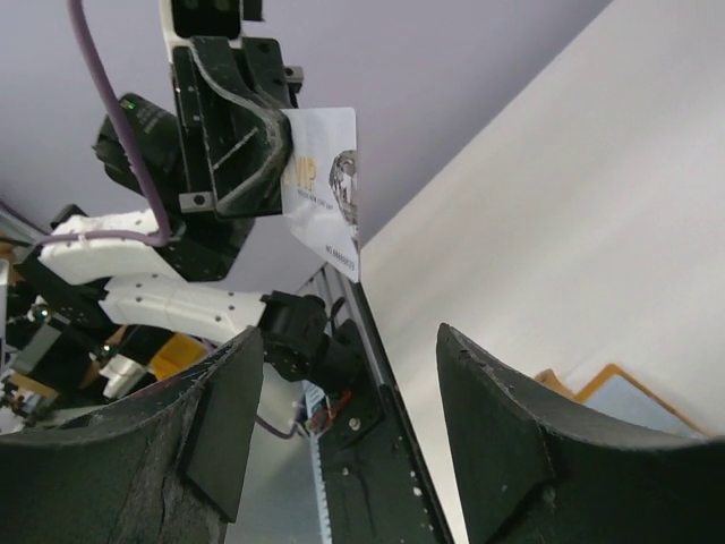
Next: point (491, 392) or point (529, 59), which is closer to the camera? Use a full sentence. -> Between point (491, 392) and point (529, 59), the lens is nearest to point (491, 392).
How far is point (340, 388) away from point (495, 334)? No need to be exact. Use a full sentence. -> A straight line from point (340, 388) to point (495, 334) would be 21 centimeters long.
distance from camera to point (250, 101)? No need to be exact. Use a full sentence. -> The distance from the camera to point (250, 101) comes out to 21 centimeters.
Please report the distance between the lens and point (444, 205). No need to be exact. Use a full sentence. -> From the lens, point (444, 205) is about 68 centimeters away.
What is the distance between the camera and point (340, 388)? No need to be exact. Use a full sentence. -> Relative to the camera, point (340, 388) sits at a depth of 56 centimeters.
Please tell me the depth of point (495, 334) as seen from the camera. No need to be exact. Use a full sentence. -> The distance between the lens and point (495, 334) is 46 centimeters.
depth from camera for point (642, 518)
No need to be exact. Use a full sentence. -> Point (642, 518) has a depth from the camera of 5 centimeters.
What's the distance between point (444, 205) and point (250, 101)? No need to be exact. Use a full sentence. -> From point (444, 205) to point (250, 101) it is 50 centimeters.
